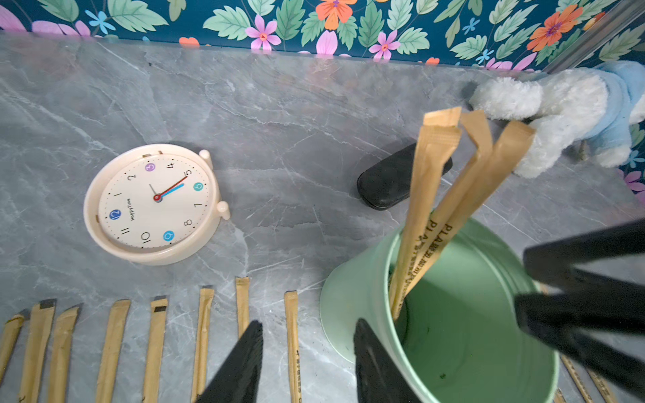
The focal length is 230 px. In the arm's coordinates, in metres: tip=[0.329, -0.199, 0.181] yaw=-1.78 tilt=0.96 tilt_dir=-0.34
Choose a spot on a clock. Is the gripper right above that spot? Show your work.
Clock: at (155, 207)
Going straight down, the gripper lands at: (282, 328)
Offset right in the image ≈ -0.142 m
Offset up in the image ≈ 0.108 m
Image right, in the arm's axes = (cos(yaw), sin(yaw)) = (cos(-1.78), sin(-1.78)) = (-0.208, -0.978)
Image up, in the arm's axes = (-sin(yaw), cos(yaw)) = (0.978, -0.208)
Move = offset right · image right + offset up · image up = -0.142 · (-0.208, -0.978) + 0.108 · (0.978, -0.208) = (0.135, 0.116) m
Target = tip + move = (0.329, -0.199) + (0.135, 0.116) = (0.464, -0.083) m
Length of the move = √(0.135² + 0.116²) = 0.178 m
Lined up (within 0.02 m)? 0.178 ≥ 0.02, so no
